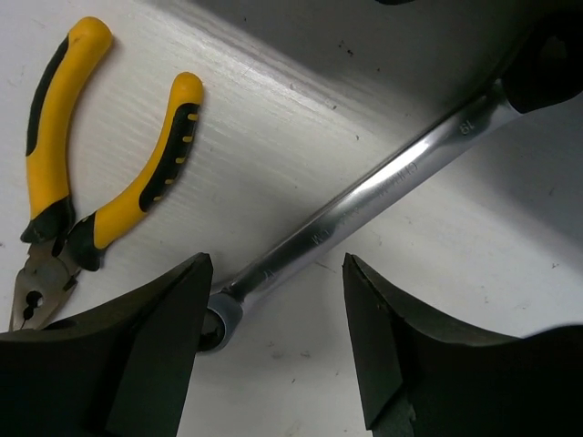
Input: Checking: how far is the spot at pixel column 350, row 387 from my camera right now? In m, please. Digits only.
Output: 0.199
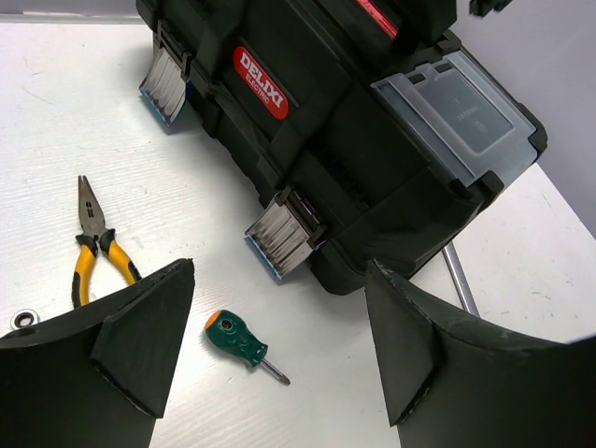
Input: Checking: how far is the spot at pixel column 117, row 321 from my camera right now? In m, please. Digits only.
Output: 0.085
